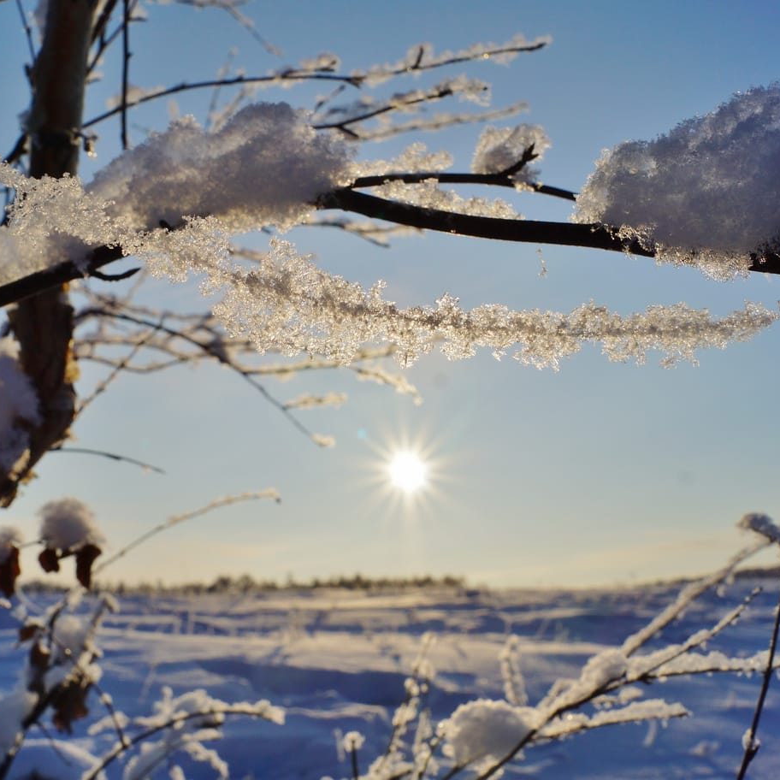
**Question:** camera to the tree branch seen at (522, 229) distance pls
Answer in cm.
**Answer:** 23.4 centimetres

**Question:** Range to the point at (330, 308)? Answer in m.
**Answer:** 0.248 metres

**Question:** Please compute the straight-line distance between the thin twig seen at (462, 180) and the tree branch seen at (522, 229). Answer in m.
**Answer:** 0.081 metres

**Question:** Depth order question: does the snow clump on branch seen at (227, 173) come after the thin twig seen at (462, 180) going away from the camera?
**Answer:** no

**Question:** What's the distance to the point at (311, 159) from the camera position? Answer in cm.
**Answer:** 26.3 centimetres

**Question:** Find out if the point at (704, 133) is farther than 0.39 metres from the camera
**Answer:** no

